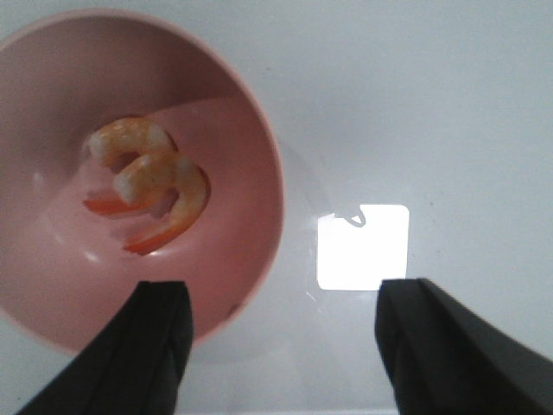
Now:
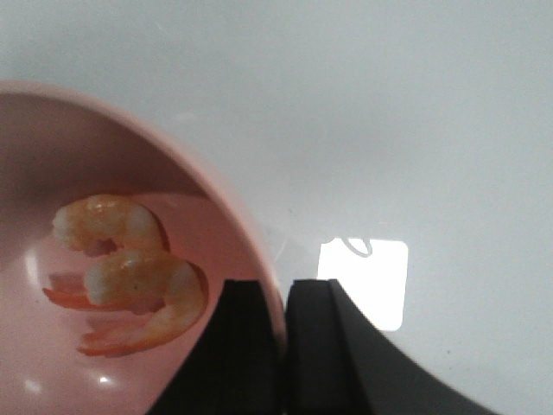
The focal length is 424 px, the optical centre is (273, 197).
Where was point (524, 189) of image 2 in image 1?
[500, 30]
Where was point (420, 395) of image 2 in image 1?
on the gripper
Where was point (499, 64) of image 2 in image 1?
out of view
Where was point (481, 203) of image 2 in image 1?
[457, 47]
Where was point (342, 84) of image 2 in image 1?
out of view
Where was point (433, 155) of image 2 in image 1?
out of view
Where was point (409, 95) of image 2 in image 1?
out of view
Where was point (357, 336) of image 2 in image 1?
on the gripper
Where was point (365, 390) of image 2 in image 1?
on the gripper
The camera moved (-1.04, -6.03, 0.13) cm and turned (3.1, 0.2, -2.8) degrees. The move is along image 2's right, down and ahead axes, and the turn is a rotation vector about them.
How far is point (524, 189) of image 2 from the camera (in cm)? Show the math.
In image 1: (500, 30)
Lens distortion: small
Corrected for the turn = (500, 30) rotated by (-3.1, -0.2, 2.8) degrees = (501, 67)
Parallax in y = 67 - 189 = -122 px
Pixels from centre = 67 - 197 = -130 px
Depth = (focal length × move down - pixels from centre × move ahead) / parallax = (424 × (-6.03) - (-130) × 0.13) / (-122) = (-2556.72 - (-16.9)) / (-122) = -2539.82 / (-122) = 20.8 cm
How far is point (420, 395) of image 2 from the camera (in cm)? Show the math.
In image 1: it moves with the camera, so can't triangulate
Depth ≈ 6.7 cm
